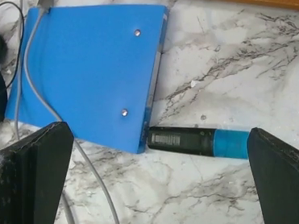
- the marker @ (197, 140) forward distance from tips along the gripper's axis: 8 centimetres
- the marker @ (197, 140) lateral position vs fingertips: 4 centimetres right
